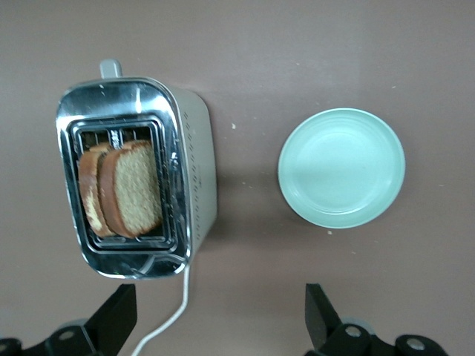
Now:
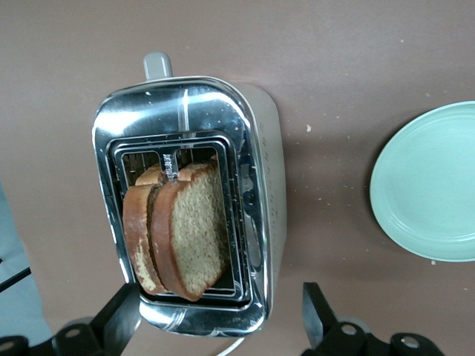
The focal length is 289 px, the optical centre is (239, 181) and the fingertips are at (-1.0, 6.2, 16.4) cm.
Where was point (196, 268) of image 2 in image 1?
[133, 214]
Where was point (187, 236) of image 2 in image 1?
[127, 188]
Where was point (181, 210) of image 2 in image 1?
[122, 167]
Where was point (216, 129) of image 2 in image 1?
[150, 113]
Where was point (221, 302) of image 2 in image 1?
[154, 247]
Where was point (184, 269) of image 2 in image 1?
[123, 211]
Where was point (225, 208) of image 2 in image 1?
[157, 172]
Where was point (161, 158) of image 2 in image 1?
[110, 134]
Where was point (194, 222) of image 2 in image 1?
[132, 179]
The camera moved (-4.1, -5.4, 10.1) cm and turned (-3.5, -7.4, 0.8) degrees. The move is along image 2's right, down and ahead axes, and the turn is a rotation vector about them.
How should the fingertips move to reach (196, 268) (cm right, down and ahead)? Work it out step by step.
Match in image 1: (133, 214)
Lens distortion: small
Corrected for the turn = (133, 214) rotated by (3.5, 7.4, -0.8) degrees = (174, 196)
Disparity in y = 196 - 268 = -72 px
Pixels from centre = 196 - 181 = 15 px
Depth = (focal length · move down - pixels from centre · move ahead) / disparity = (289 · (-5.4) - 15 · 10.1) / (-72) = (-1560.6 - 151.5) / (-72) = -1712.1 / (-72) = 23.8 cm
Right of the camera = (x - centre x) · depth / focal length = (196 - 239) · 23.8 / 289 = -3.5 cm
Down from the camera = (y - centre y) · depth / focal length = (268 - 181) · 23.8 / 289 = 7.2 cm
From the fingertips = (right, down, depth) - fingertips = (-3.5, 7.2, 23.8) - (-1.0, 6.2, 16.4) = (-2.5, 1.0, 7.4) cm
Between the fingers? no
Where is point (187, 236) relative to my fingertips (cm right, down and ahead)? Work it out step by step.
Match in image 1: (127, 188)
Lens distortion: small
Corrected for the turn = (127, 188) rotated by (3.5, 7.4, -0.8) degrees = (168, 172)
Disparity in y = 172 - 236 = -64 px
Pixels from centre = 172 - 181 = -9 px
Depth = (focal length · move down - pixels from centre · move ahead) / disparity = (289 · (-5.4) - (-9) · 10.1) / (-64) = (-1560.6 - (-90.9)) / (-64) = -1469.7 / (-64) = 23.0 cm
Right of the camera = (x - centre x) · depth / focal length = (187 - 239) · 23.0 / 289 = -4.1 cm
Down from the camera = (y - centre y) · depth / focal length = (236 - 181) · 23.0 / 289 = 4.4 cm
From the fingertips = (right, down, depth) - fingertips = (-4.1, 4.4, 23.0) - (-1.0, 6.2, 16.4) = (-3.1, -1.8, 6.6) cm
Between the fingers? no
